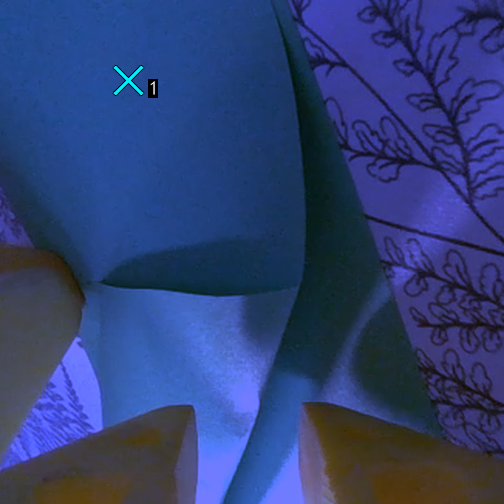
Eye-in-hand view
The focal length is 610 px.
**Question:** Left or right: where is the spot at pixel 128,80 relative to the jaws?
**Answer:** left

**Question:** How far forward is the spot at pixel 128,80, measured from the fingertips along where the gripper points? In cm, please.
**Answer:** 2.2

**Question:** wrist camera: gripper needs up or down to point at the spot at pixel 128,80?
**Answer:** up

